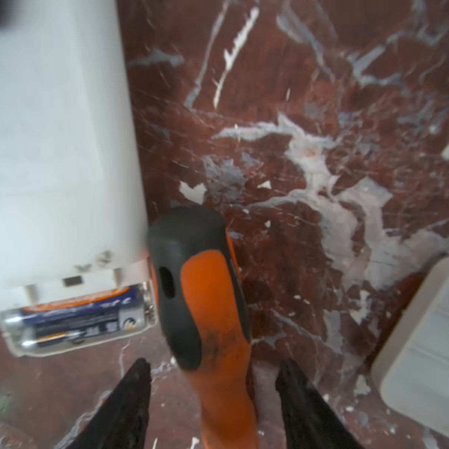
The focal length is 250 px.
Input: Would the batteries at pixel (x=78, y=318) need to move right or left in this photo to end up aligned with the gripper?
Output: right
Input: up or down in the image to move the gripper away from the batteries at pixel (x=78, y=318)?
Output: down
